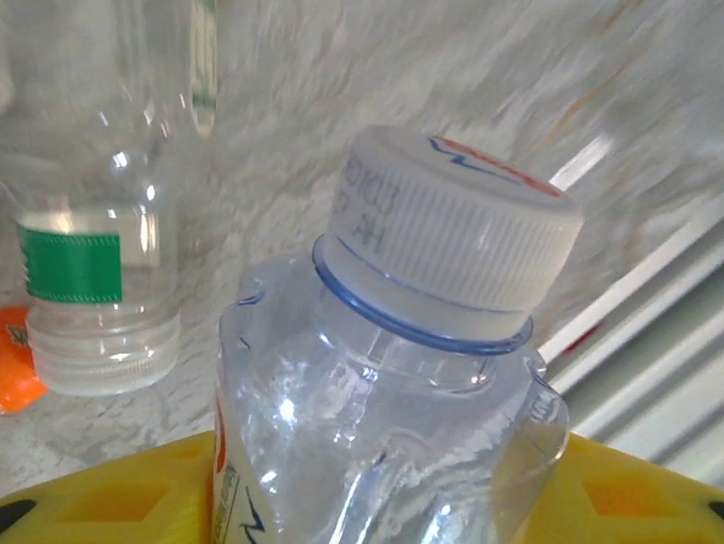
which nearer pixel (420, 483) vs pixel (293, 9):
Pixel (420, 483)
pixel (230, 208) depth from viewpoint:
6.5 inches
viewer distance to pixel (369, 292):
2.7 inches
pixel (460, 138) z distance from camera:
6.6 inches
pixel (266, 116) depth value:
6.3 inches
